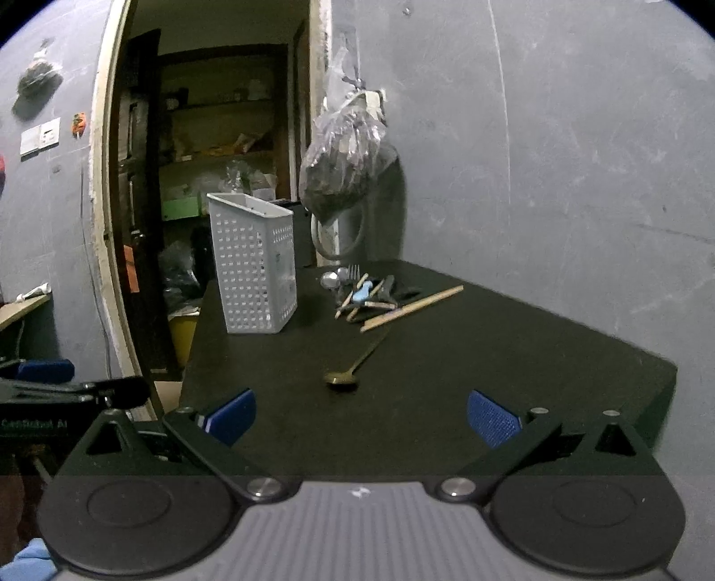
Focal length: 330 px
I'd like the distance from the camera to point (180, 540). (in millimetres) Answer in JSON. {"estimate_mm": 37}
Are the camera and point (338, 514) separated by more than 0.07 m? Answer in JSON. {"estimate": false}
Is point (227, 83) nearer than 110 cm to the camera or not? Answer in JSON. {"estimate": false}
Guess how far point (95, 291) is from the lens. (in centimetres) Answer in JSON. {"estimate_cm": 77.7}
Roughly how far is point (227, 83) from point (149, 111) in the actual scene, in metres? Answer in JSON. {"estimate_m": 0.709}
